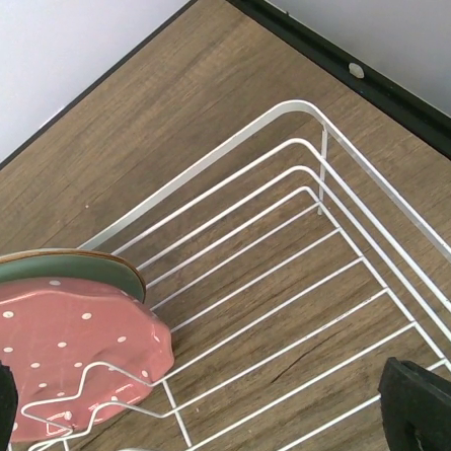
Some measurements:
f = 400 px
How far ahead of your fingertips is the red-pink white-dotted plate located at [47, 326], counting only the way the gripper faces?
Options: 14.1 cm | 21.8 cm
14.1 cm
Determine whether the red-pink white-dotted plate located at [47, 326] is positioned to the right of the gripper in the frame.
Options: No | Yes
No
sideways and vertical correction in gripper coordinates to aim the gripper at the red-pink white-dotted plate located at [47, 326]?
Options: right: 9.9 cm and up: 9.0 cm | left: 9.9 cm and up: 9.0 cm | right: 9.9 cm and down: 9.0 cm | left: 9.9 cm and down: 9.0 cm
left: 9.9 cm and down: 9.0 cm
